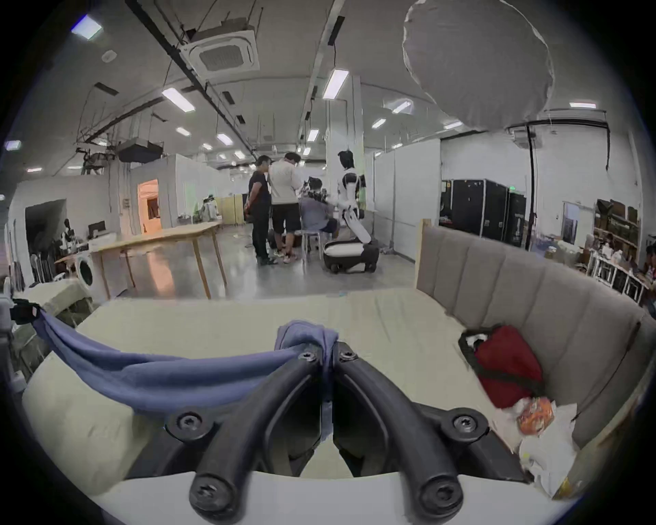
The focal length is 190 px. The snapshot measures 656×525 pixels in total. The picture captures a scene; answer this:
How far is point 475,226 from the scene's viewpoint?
2.987 meters

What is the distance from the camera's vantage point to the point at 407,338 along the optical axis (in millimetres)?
604

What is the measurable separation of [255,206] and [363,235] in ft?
5.175

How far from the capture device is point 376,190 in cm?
364.9

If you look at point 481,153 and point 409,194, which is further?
point 481,153

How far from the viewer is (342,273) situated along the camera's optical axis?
2.482 m

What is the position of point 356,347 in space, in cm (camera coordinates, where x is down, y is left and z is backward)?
(27.4, -9.3, -58.5)

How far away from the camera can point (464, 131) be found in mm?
4811

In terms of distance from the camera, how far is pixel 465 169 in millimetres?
5348

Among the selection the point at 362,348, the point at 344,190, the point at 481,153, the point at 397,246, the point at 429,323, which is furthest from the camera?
the point at 481,153

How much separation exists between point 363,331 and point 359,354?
0.122 metres

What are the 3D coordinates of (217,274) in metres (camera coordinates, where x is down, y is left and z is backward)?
(0.175, 1.655, -2.593)

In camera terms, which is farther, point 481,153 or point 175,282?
point 481,153

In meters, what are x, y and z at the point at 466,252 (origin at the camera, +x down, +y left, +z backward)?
(-0.038, -0.524, -0.612)

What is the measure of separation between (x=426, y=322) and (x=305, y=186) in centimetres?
259.3

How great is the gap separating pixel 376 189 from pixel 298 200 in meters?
1.789

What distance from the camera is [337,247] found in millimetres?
2431

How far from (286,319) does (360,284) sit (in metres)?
1.472

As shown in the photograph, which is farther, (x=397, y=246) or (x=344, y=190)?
(x=397, y=246)

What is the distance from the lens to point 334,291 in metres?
2.022

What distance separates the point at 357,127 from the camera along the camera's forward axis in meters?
4.890

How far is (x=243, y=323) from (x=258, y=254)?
7.578 ft

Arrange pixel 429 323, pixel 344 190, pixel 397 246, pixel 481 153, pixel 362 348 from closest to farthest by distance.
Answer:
pixel 362 348
pixel 429 323
pixel 344 190
pixel 397 246
pixel 481 153
